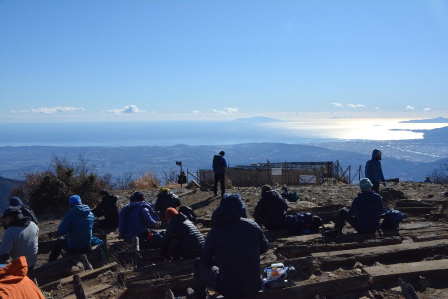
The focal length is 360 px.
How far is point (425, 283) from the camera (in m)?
4.77
